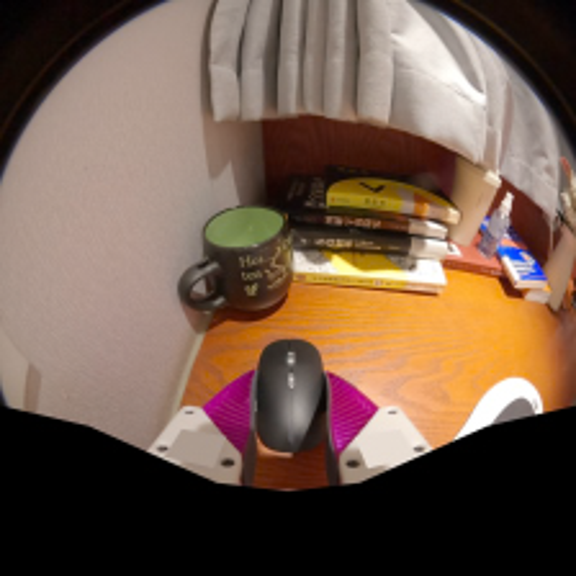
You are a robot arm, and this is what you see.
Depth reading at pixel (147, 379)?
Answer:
That's 14.3 cm.
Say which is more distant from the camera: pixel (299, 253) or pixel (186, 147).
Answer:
Pixel (299, 253).
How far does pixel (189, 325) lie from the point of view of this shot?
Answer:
Its depth is about 21.1 cm.
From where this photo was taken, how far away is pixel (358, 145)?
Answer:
About 33.1 cm.
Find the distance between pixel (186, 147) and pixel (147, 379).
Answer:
Looks like 20.0 cm.
